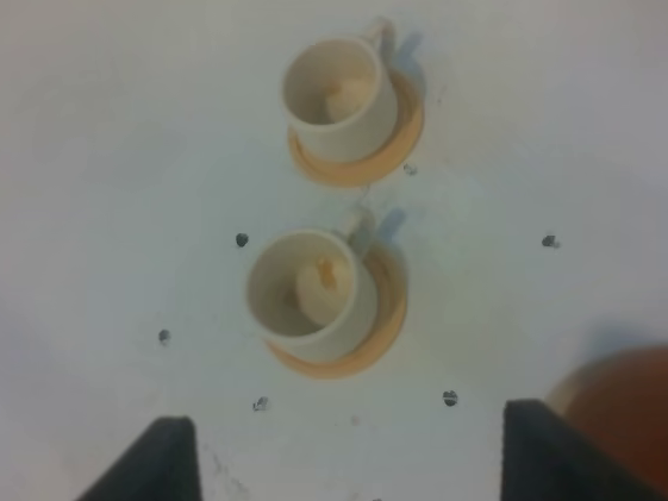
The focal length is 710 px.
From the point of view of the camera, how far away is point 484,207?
0.35 metres

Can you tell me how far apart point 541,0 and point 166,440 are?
1.138ft

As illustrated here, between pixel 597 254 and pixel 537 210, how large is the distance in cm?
3.4

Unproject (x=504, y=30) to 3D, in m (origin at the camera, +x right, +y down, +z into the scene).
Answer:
(0.090, -0.116, 0.386)

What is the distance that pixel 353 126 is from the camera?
1.130ft

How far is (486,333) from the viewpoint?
0.33 metres

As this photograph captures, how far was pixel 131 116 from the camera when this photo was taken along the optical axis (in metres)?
0.44

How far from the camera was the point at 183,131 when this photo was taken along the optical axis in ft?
1.40

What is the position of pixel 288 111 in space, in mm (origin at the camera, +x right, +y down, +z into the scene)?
(-23, -69, 357)

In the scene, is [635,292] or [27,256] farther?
[27,256]

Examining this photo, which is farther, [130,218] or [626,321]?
[130,218]

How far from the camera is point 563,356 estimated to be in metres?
0.31

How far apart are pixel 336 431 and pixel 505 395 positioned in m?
0.08

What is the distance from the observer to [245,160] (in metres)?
0.41

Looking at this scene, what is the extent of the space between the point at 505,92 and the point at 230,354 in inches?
7.60

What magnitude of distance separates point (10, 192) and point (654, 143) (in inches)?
14.53

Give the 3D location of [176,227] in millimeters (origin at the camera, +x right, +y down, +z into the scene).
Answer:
(-88, -13, 401)

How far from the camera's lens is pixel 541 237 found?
33.6cm

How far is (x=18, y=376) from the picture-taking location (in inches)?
15.50

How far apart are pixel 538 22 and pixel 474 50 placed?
0.04 meters
